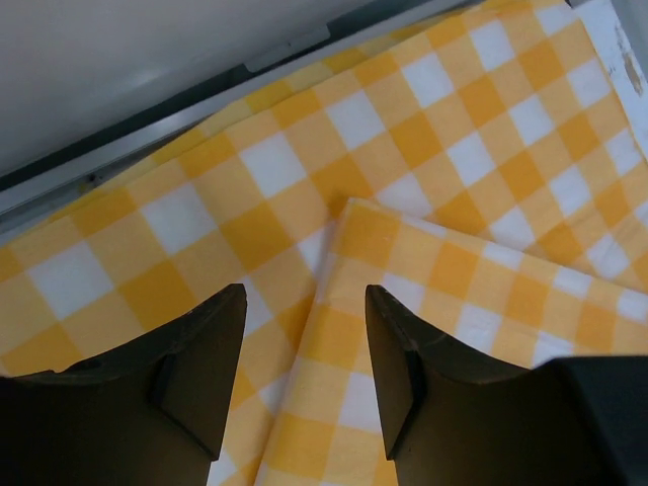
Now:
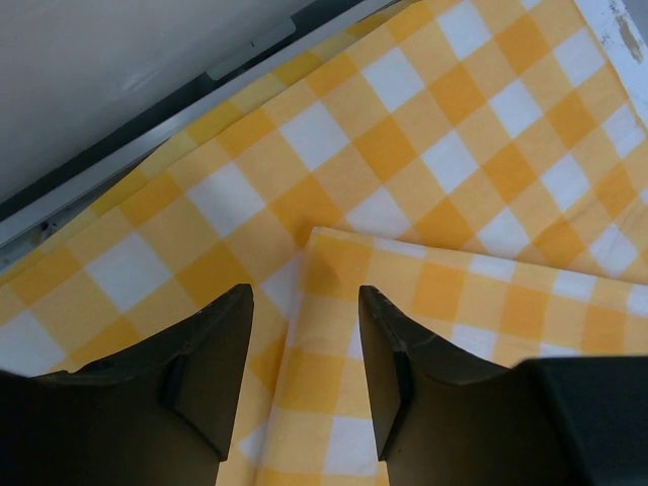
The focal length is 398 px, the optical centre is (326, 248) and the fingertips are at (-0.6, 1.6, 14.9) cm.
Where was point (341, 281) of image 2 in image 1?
[370, 248]
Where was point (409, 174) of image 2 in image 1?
[434, 165]
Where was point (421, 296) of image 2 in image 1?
[438, 271]
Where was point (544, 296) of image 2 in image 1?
[545, 288]
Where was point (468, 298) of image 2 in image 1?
[479, 280]
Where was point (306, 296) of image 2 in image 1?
[337, 257]
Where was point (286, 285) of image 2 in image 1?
[318, 247]
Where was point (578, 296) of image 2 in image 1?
[575, 292]
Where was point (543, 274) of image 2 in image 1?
[545, 268]
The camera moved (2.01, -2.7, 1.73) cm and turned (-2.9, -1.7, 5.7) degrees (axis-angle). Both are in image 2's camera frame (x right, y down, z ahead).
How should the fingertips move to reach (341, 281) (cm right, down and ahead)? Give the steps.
Same point in image 1: (370, 248)
Lens distortion: small
Corrected for the turn = (370, 248) rotated by (2.9, 1.7, -5.7) degrees = (381, 223)
Parallax in y = 223 - 281 = -58 px
Pixels from centre = 223 - 248 = -25 px
Depth = (focal length × move down - pixels from centre × move ahead) / parallax = (398 × (-2.7) - (-25) × 1.73) / (-58) = (-1074.6 - (-43.25)) / (-58) = -1031.35 / (-58) = 17.8 cm
Right of the camera = (x - centre x) × depth / focal length = (341 - 326) × 17.8 / 398 = 0.7 cm
Down from the camera = (y - centre y) × depth / focal length = (281 - 248) × 17.8 / 398 = 1.5 cm
From the fingertips = (right, down, depth) - fingertips = (0.7, 1.5, 17.8) - (-0.6, 1.6, 14.9) = (1.3, -0.1, 2.9) cm
Between the fingers? no
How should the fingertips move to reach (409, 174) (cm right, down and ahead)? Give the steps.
Same point in image 1: (434, 165)
Lens distortion: small
Corrected for the turn = (434, 165) rotated by (2.9, 1.7, -5.7) degrees = (438, 132)
Parallax in y = 132 - 174 = -42 px
Pixels from centre = 132 - 248 = -116 px
Depth = (focal length × move down - pixels from centre × move ahead) / parallax = (398 × (-2.7) - (-116) × 1.73) / (-42) = (-1074.6 - (-200.68)) / (-42) = -873.92 / (-42) = 20.8 cm
Right of the camera = (x - centre x) × depth / focal length = (409 - 326) × 20.8 / 398 = 4.3 cm
Down from the camera = (y - centre y) × depth / focal length = (174 - 248) × 20.8 / 398 = -3.9 cm
From the fingertips = (right, down, depth) - fingertips = (4.3, -3.9, 20.8) - (-0.6, 1.6, 14.9) = (4.9, -5.5, 5.9) cm
Between the fingers? no
